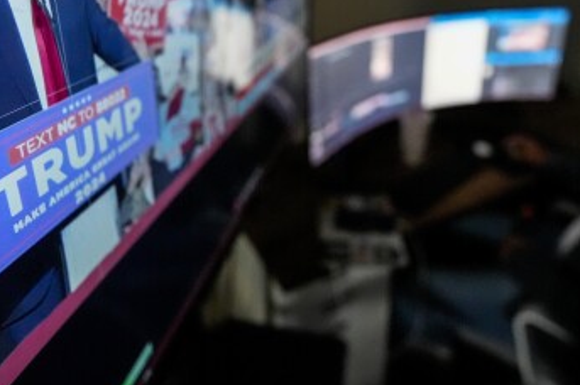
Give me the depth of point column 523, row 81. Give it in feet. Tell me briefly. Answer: Estimated at 7.4 ft.
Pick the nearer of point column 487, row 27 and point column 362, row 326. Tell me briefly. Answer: Point column 362, row 326, by the look of it.
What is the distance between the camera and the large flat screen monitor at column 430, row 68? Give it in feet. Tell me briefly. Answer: 6.6 ft from the camera.
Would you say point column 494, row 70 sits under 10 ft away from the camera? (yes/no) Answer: Yes.
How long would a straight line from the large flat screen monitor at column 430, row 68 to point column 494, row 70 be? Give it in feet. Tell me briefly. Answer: About 1.0 ft apart.
